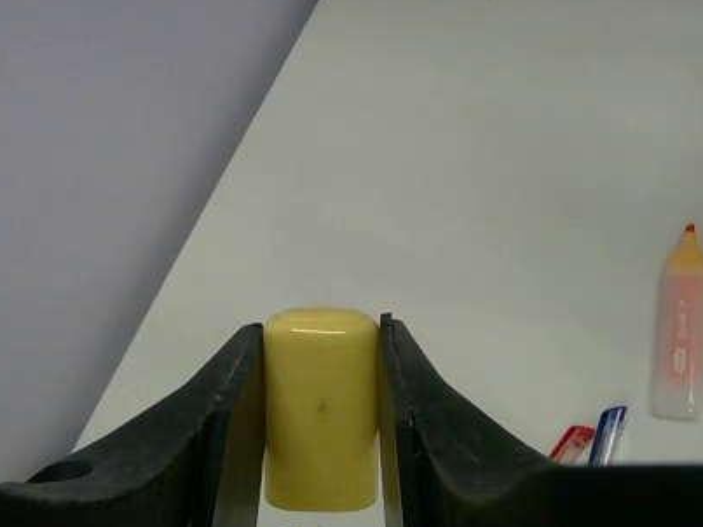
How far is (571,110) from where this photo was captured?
446 millimetres

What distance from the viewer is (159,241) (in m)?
0.628

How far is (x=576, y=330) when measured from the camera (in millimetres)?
390

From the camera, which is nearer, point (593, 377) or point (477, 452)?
point (477, 452)

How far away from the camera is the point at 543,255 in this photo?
1.376ft

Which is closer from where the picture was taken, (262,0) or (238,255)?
(238,255)

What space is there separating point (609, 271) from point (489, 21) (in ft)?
0.745

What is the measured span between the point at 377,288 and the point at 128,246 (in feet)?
0.829

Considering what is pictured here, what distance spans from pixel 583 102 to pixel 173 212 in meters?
0.368

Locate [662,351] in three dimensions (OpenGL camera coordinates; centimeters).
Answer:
(15.9, -4.5, -35.3)

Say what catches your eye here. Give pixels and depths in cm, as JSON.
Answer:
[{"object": "yellow cap", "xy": [320, 407], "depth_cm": 13.2}]

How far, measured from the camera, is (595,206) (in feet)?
1.352

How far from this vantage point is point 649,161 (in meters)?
0.404

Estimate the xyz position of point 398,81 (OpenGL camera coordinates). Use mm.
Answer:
(37, 144, -543)

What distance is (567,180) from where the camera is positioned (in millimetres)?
429

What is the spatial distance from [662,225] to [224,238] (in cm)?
34.7

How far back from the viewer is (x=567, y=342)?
39.0cm

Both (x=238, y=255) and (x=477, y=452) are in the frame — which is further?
(x=238, y=255)
